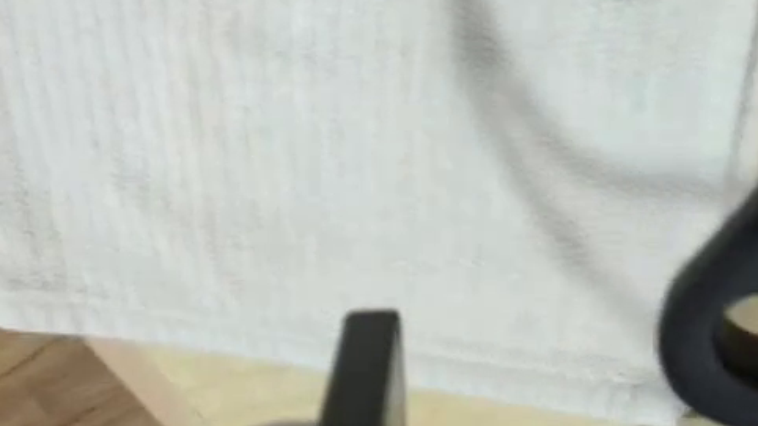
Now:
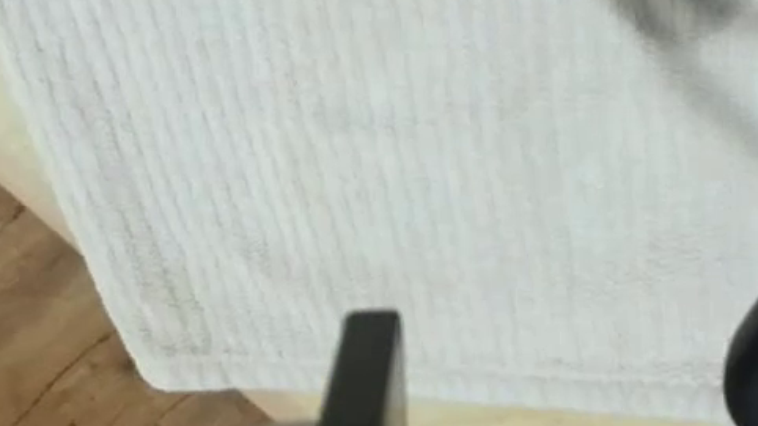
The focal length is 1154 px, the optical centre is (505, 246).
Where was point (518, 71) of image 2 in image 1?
[459, 13]
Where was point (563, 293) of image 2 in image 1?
[469, 264]
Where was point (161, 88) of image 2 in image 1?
out of view
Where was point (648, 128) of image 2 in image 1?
[589, 93]
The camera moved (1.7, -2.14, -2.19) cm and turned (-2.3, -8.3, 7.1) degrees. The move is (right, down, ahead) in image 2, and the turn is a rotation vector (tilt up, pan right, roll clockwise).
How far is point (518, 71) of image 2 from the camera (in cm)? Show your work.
In image 1: (459, 13)
Lens distortion: small
With the camera's turn undone = (459, 13) rotated by (2.3, 8.3, -7.1) degrees = (595, -39)
Parallax in y = -39 - 71 = -110 px
Pixels from centre = -39 - 246 = -285 px
Depth = (focal length * move down - pixels from centre * move ahead) / parallax = (1154 * (-2.14) - (-285) * (-2.19)) / (-110) = (-2469.56 - 624.15) / (-110) = -3093.71 / (-110) = 28.1 cm
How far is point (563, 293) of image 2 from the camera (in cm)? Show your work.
In image 1: (469, 264)
Lens distortion: small
With the camera's turn undone = (469, 264) rotated by (2.3, 8.3, -7.1) degrees = (636, 212)
Parallax in y = 212 - 293 = -81 px
Pixels from centre = 212 - 246 = -34 px
Depth = (focal length * move down - pixels from centre * move ahead) / parallax = (1154 * (-2.14) - (-34) * (-2.19)) / (-81) = (-2469.56 - 74.46) / (-81) = -2544.02 / (-81) = 31.4 cm
